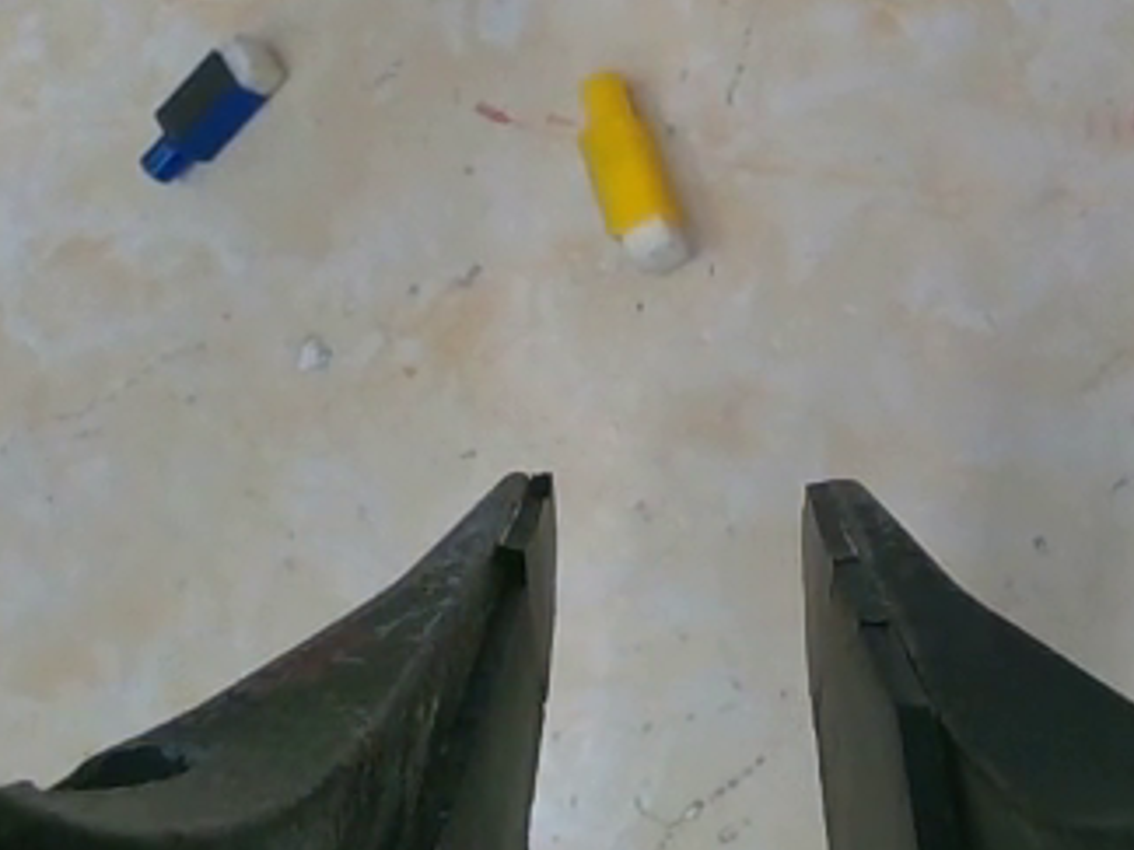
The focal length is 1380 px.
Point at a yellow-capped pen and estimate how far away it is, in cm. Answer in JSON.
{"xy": [642, 215], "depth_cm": 26.1}
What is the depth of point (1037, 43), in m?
0.248
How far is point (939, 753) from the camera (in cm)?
8.0
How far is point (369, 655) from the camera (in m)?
0.097
